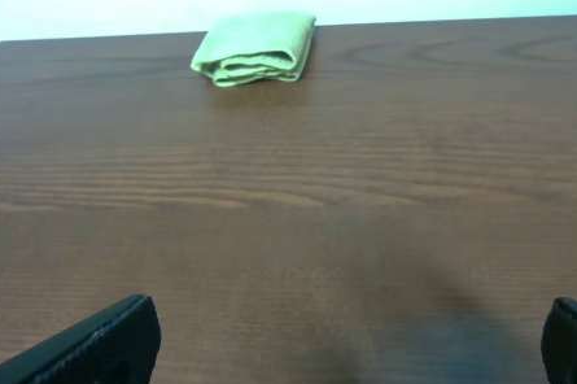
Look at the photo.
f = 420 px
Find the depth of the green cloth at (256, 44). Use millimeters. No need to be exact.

461 mm.

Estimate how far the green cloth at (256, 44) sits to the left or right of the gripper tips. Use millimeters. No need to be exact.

Left 100 mm.

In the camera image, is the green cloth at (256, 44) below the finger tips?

No.

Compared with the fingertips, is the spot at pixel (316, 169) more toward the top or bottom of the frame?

Top.

